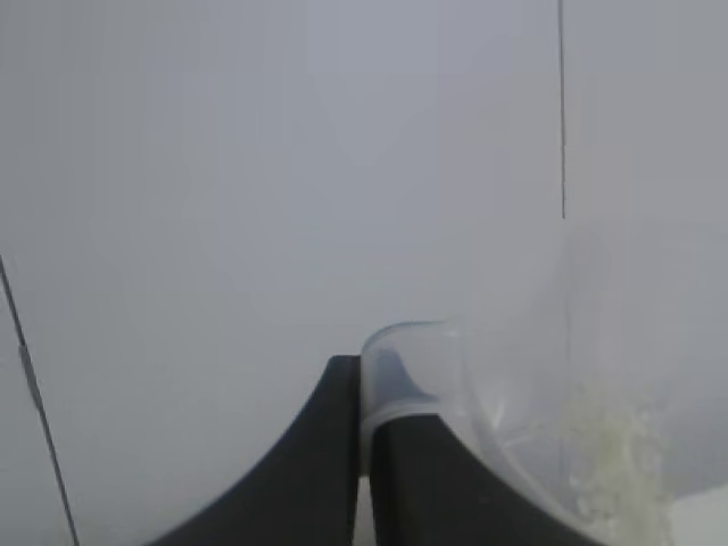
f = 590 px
From where this photo was taken, how far away is the spot at pixel column 685, row 94 (cm)? Leave out the unit.
48.4
Who is nearer to the camera, the spot at pixel column 348, row 456 or the spot at pixel column 193, row 324?
spot at pixel column 348, row 456
For the log: distance between the spot at pixel column 348, row 456 and the spot at pixel column 193, row 324 (cm)? Leave out the unit.
37.3
Is the distance from the camera to the spot at pixel column 367, row 267 smaller than the distance from the camera to the spot at pixel column 413, row 498?
no
